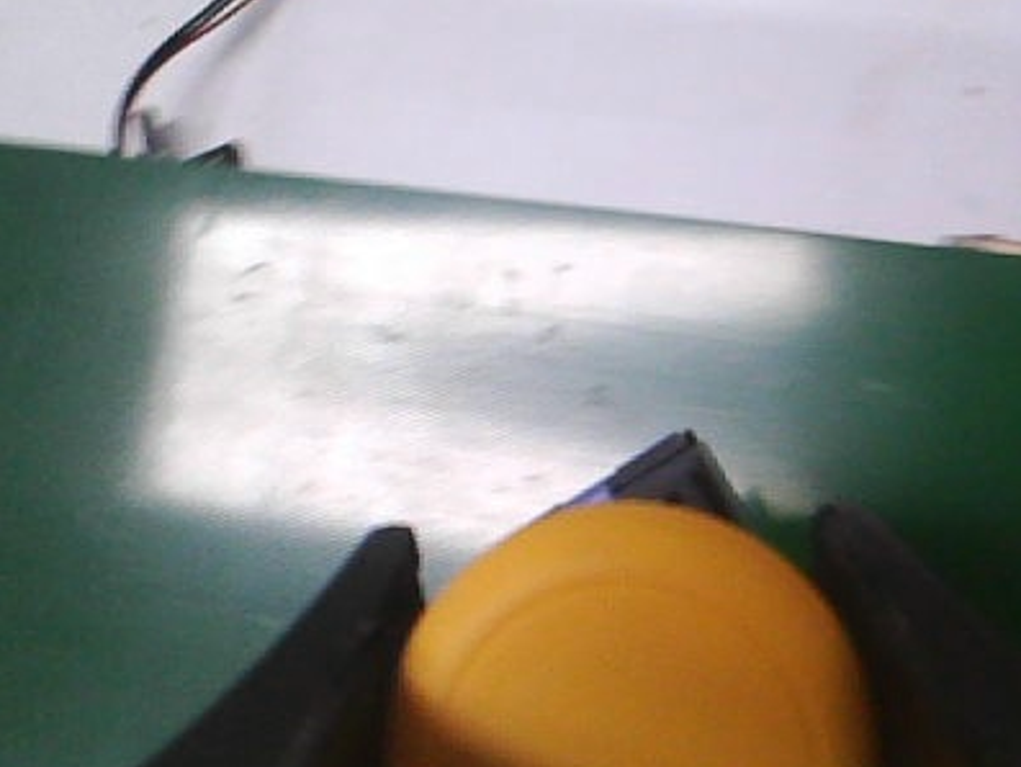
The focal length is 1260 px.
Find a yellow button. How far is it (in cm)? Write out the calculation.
Location: (633, 719)
Edge pixels: (397, 710), (867, 710)
Size in pixels = 867 - 397 = 470 px
Real size ≈ 3.3 cm
Distance from the camera = focal length * real size / size in pixels = 1260 * 3.3 / 470 = 8.8 cm
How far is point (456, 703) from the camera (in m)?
0.087
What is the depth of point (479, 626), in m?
0.090
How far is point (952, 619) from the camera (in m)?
0.092
